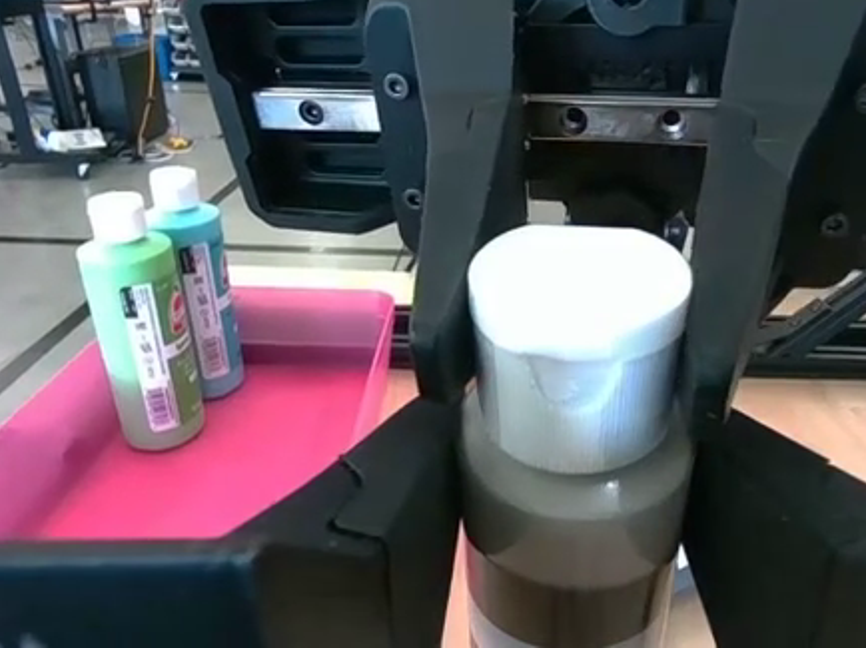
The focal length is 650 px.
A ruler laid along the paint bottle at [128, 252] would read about 163 mm.
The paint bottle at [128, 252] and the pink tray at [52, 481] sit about 138 mm from each other.
